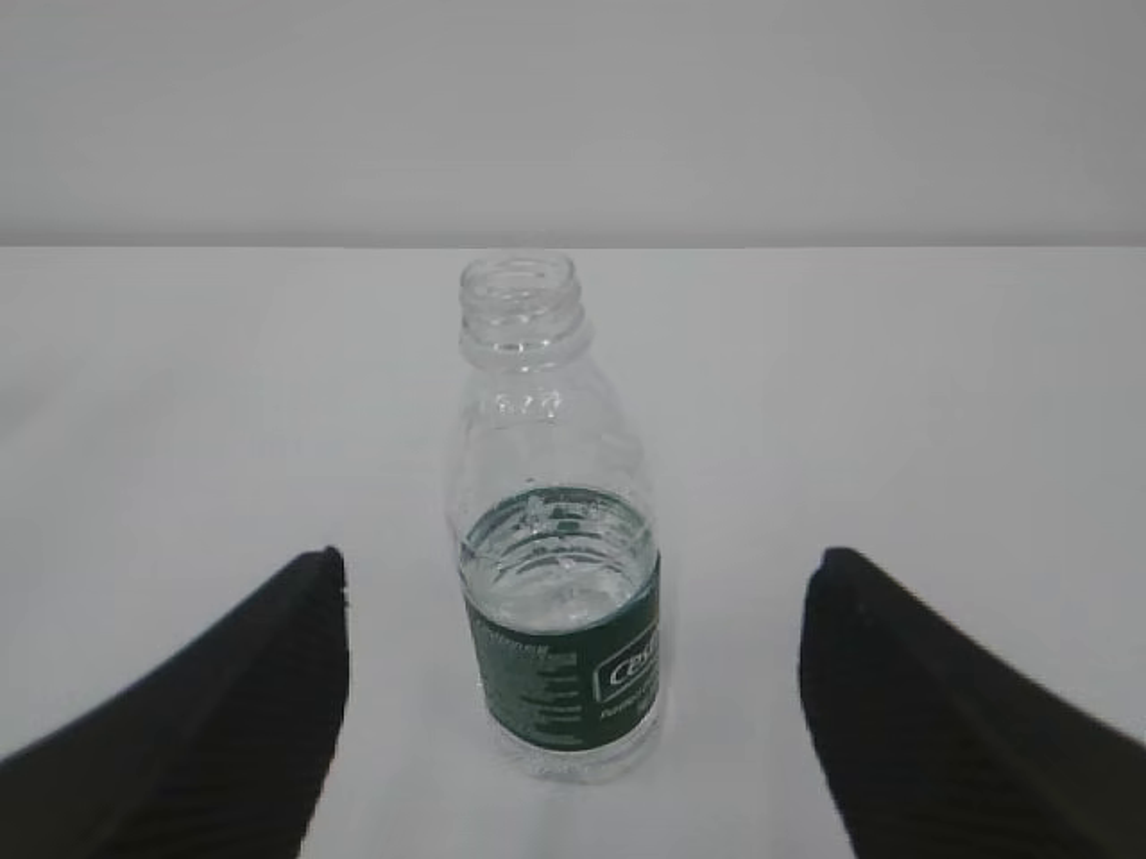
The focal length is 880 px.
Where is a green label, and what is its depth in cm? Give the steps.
Location: (563, 689)
Opposite edges: (484, 683), (656, 648)
Size in pixels = sqrt((656 - 484)**2 + (683 - 648)**2) = 176 px
Actual size ~ 5.2 cm
Depth = focal length * actual size / size in pixels = 880 * 5.2 / 176 = 26.0 cm
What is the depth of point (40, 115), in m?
0.605
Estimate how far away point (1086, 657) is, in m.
0.309
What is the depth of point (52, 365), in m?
0.517
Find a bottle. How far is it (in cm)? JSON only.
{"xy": [547, 496], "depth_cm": 23.1}
